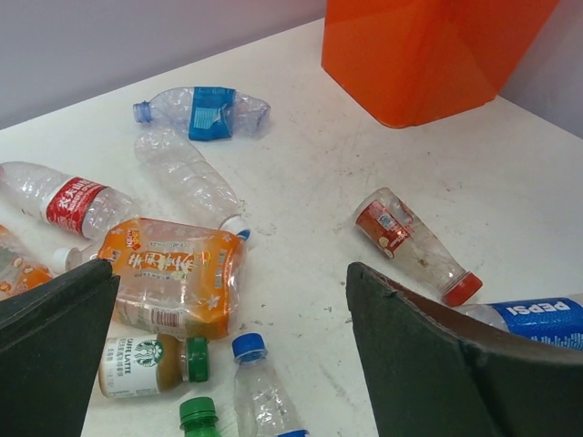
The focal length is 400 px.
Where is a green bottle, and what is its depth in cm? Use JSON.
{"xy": [197, 409], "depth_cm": 32.2}
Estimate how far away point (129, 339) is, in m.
0.356
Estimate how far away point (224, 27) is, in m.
0.741
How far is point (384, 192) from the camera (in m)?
0.449
